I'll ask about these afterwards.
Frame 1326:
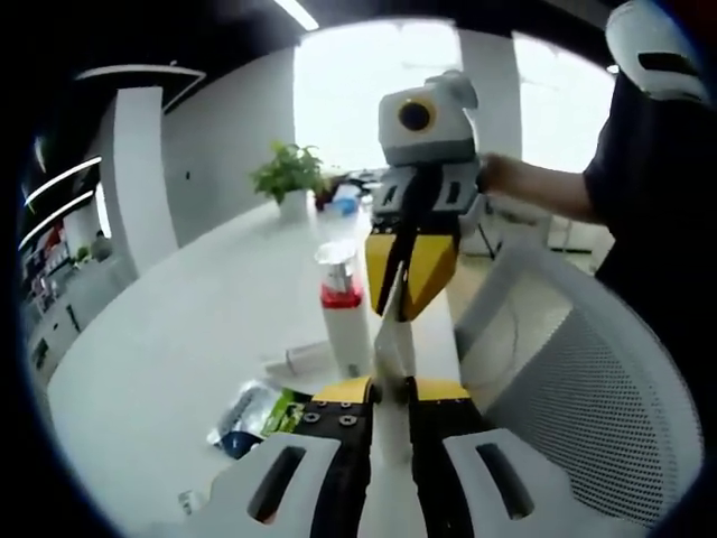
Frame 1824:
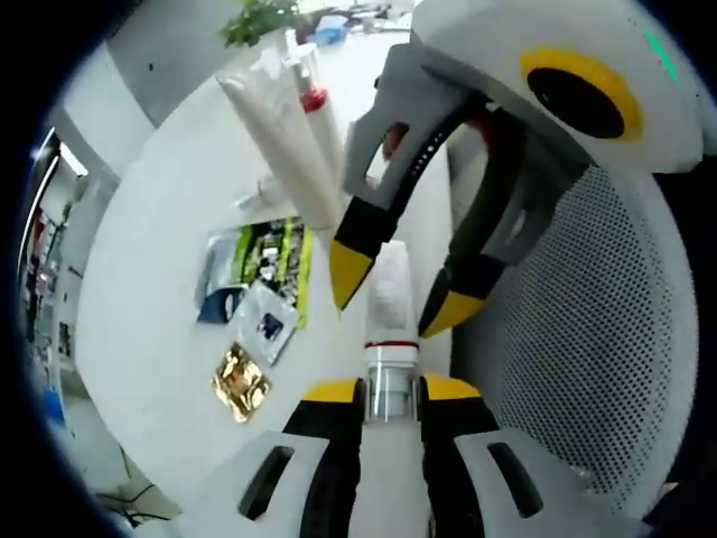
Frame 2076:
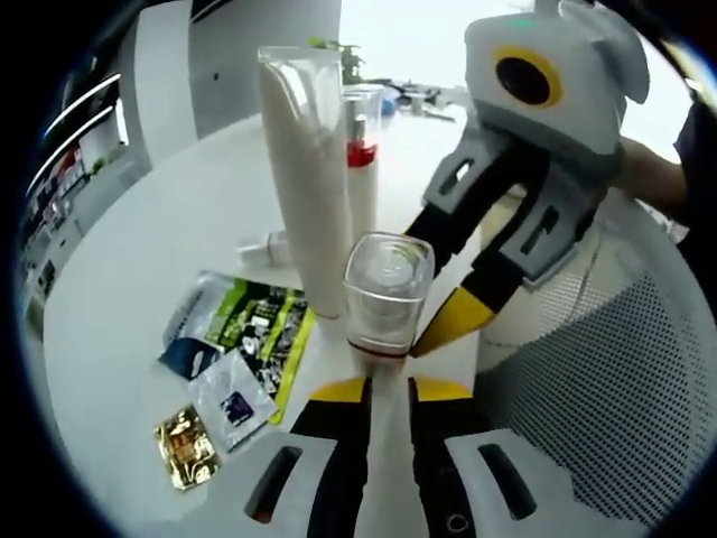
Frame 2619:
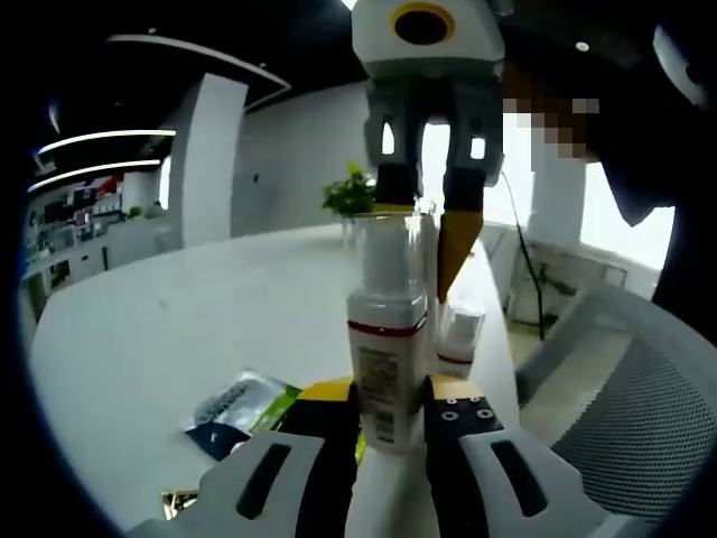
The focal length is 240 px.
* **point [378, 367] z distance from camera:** 3.4 inches
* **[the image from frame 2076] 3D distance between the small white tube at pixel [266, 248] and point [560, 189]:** 9.2 inches
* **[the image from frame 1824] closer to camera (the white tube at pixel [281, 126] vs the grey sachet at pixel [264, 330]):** the white tube
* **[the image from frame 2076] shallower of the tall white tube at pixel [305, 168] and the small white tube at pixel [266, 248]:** the tall white tube
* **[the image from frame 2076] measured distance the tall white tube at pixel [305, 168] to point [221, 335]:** 6.8 inches
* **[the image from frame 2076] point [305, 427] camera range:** 2.6 inches
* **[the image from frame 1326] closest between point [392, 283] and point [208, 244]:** point [392, 283]
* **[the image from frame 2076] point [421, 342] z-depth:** 4.4 inches
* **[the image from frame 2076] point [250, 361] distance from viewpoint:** 6.3 inches
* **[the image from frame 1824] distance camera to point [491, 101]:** 2.1 inches
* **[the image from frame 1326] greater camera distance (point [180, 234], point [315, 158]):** point [180, 234]
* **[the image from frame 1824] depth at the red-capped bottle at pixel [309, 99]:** 5.0 inches
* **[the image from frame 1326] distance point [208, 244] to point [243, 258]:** 15.1 inches
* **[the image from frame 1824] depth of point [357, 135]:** 2.9 inches
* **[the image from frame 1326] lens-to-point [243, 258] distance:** 25.1 inches
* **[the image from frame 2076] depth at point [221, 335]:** 6.7 inches
